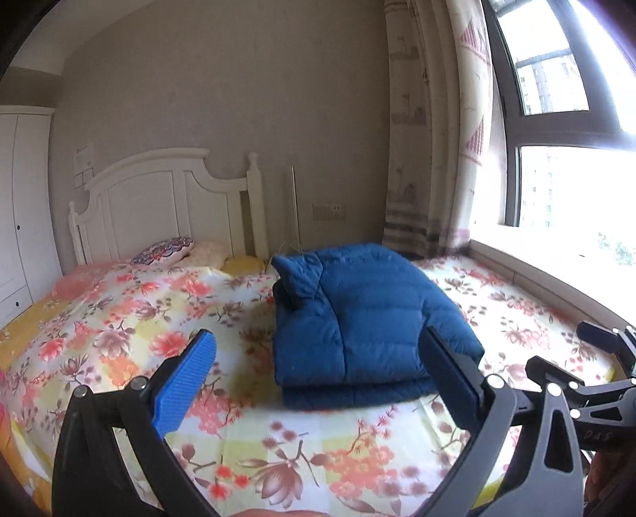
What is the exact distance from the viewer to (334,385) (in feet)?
0.824

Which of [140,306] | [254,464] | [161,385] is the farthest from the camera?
[140,306]

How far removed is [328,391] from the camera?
0.251m

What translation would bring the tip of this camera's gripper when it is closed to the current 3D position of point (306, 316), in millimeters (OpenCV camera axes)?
(-12, 28, 155)

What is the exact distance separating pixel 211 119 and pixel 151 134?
1.251 feet

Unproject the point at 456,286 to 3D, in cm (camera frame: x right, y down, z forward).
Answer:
(31.7, 5.4, 49.3)

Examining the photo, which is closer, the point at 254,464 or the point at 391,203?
the point at 254,464

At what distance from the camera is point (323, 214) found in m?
1.276

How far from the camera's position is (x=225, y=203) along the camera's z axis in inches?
46.27

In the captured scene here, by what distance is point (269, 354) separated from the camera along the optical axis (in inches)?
13.72

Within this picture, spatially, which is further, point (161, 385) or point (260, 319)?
point (260, 319)

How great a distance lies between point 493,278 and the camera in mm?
516

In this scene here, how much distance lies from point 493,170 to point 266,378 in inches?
43.80

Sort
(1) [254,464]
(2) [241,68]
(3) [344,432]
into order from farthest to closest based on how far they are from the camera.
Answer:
(2) [241,68], (3) [344,432], (1) [254,464]

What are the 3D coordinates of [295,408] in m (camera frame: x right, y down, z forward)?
(-0.026, 0.172, 0.255)

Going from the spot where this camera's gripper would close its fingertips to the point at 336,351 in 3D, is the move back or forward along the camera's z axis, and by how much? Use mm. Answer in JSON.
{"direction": "forward", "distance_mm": 110}

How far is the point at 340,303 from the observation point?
304mm

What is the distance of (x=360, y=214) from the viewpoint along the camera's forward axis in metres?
1.300

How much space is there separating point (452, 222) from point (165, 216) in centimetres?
133.5

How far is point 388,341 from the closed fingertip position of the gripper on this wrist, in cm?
15.0

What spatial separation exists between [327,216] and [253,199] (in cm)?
39.3

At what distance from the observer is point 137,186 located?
1.077 metres

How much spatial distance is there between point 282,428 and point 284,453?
0.112ft

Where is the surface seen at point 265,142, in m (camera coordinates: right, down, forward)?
(-0.266, -0.614, 1.135)

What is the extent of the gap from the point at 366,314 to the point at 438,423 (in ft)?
0.528

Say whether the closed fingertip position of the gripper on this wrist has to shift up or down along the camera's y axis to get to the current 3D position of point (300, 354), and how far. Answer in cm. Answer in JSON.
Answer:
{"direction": "down", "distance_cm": 5.9}

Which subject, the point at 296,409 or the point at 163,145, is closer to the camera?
the point at 296,409
